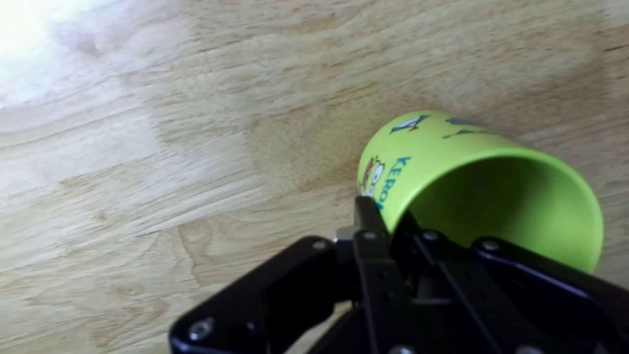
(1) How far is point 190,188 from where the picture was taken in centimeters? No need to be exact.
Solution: ~24 cm
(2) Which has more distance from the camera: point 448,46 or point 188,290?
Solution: point 188,290
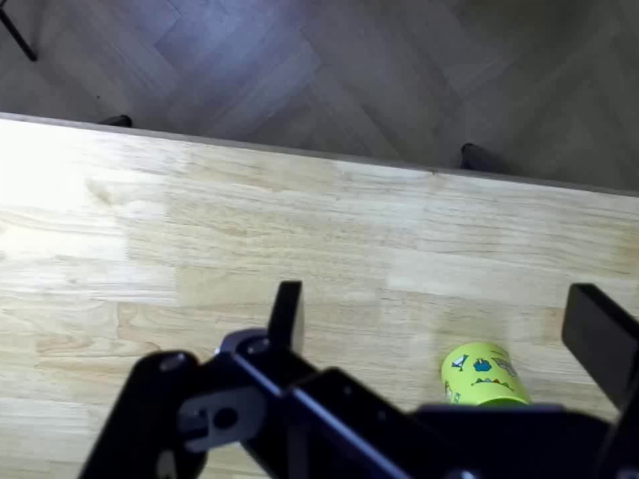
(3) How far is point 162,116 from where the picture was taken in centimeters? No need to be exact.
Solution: ~142 cm
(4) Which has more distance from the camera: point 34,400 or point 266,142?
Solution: point 266,142
